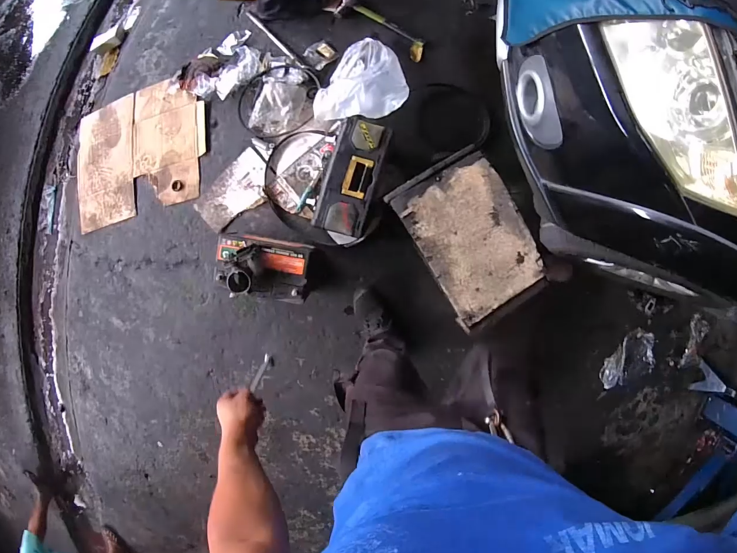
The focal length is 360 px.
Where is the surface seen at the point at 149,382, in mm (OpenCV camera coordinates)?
(-987, 434, 1332)

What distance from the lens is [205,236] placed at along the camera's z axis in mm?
1233

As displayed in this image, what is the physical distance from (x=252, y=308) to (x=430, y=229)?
0.70 m

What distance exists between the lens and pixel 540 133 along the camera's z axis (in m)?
0.60

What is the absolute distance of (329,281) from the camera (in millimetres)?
1294

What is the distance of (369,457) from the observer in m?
0.43

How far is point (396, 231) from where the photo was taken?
1410mm

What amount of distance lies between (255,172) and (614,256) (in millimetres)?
1157

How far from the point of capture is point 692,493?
49.75 inches

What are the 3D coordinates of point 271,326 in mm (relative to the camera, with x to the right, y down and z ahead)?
(-365, 180, 1302)

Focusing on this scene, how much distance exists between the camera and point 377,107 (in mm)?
1065

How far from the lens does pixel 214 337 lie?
1.30 m

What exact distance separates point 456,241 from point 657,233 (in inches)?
22.80

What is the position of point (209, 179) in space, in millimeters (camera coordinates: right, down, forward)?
(-583, -358, 1192)

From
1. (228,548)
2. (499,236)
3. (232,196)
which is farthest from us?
(232,196)

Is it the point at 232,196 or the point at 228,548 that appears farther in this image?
the point at 232,196

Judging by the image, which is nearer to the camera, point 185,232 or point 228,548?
point 228,548

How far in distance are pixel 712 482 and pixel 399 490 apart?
2647 mm

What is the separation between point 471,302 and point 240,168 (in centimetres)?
91.8

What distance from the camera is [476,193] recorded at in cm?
105.0

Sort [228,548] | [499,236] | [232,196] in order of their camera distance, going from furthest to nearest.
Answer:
[232,196], [499,236], [228,548]

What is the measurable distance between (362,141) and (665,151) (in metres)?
0.83

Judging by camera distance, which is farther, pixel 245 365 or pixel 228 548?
pixel 245 365
